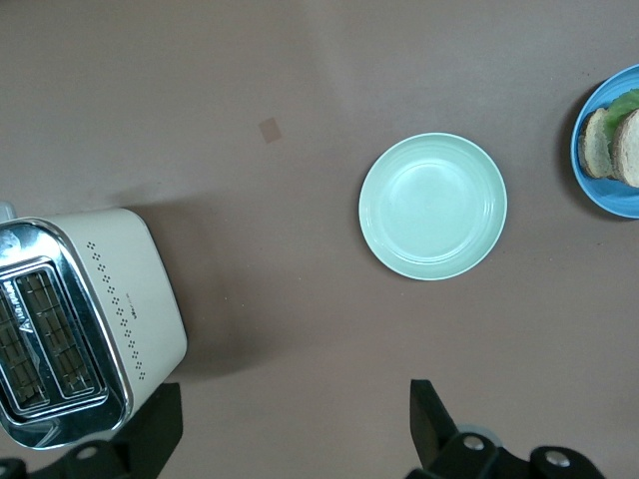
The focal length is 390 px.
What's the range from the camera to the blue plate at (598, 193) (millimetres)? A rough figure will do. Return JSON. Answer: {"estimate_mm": 522}
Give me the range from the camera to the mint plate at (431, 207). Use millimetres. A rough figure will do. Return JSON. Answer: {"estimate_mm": 535}
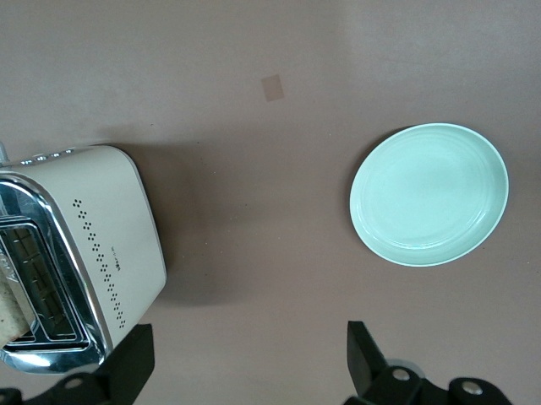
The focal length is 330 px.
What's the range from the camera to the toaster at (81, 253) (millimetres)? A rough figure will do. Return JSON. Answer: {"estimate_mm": 339}
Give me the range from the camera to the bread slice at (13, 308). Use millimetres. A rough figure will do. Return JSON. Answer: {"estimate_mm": 356}
